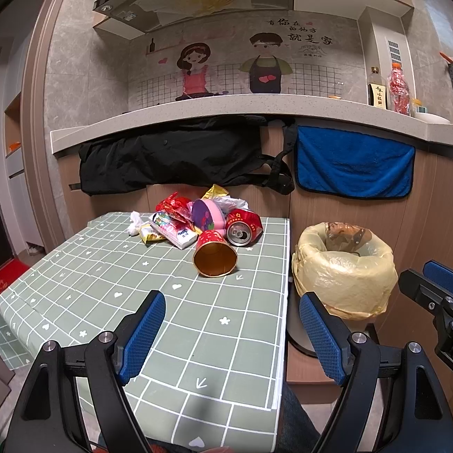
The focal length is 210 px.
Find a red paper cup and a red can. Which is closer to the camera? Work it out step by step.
Red paper cup: pixel (214, 258), depth ≈ 36.2 cm
Red can: pixel (243, 227), depth ≈ 43.7 cm
Comparison: 36.2 < 43.7
Closer: red paper cup
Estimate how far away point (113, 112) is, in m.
0.948
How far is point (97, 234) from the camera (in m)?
0.533
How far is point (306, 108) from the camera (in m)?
0.421
